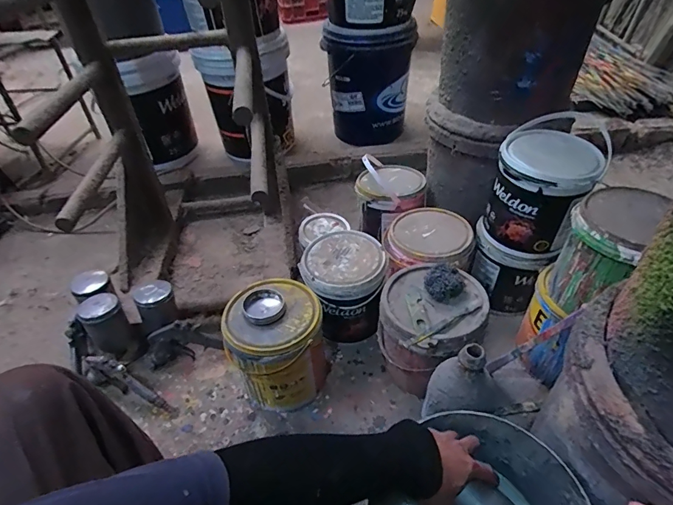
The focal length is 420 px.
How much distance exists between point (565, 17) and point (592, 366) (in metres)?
0.616

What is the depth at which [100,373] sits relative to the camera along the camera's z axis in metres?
0.871

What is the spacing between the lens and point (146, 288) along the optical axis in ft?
3.018

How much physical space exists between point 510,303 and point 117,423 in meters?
0.813

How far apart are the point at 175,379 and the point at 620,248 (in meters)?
0.877

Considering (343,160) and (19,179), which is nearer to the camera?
(343,160)

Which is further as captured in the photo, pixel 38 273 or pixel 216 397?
pixel 38 273

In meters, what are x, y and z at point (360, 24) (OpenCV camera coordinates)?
(0.074, -0.708, 1.322)

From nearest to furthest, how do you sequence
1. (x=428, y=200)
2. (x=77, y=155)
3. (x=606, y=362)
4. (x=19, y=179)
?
(x=606, y=362) < (x=428, y=200) < (x=19, y=179) < (x=77, y=155)

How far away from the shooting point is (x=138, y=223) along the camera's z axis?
1132 millimetres

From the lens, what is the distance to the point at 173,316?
3.027 feet

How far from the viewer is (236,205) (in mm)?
1379

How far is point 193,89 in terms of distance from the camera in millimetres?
1917

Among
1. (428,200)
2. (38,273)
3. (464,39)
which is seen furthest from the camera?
(38,273)

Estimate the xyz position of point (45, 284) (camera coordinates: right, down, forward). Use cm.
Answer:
(-84.3, 9.3, 121.3)

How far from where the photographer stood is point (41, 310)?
3.584 feet

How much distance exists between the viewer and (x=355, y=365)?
90.8 centimetres

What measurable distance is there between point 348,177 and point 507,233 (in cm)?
72.7

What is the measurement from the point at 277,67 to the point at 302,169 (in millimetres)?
333

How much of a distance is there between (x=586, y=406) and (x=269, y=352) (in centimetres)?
46.5

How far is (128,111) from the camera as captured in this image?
1.005 meters

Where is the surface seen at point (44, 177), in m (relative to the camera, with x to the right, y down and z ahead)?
(-1.138, -0.292, 1.643)
